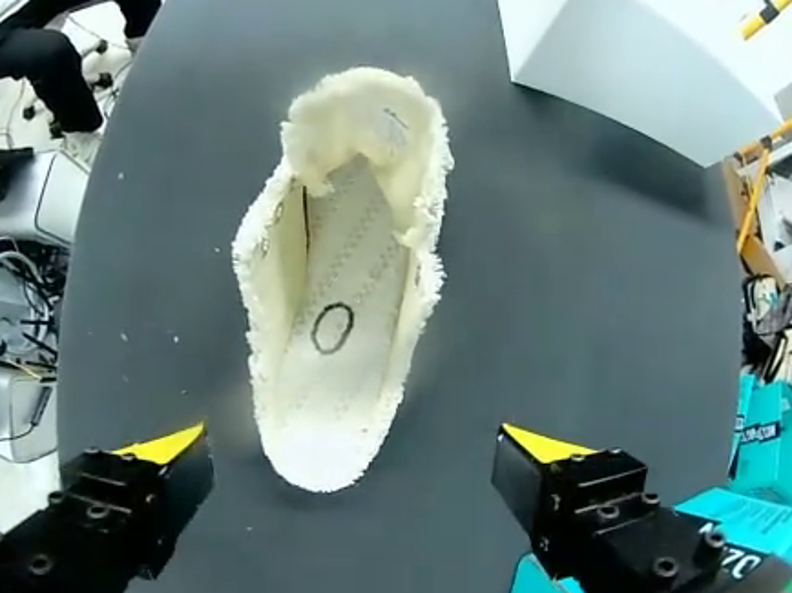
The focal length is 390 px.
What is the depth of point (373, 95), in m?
0.13
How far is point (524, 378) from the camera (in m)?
0.25
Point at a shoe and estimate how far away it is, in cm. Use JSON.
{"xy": [336, 261], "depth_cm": 23.8}
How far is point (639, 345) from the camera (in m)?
0.26
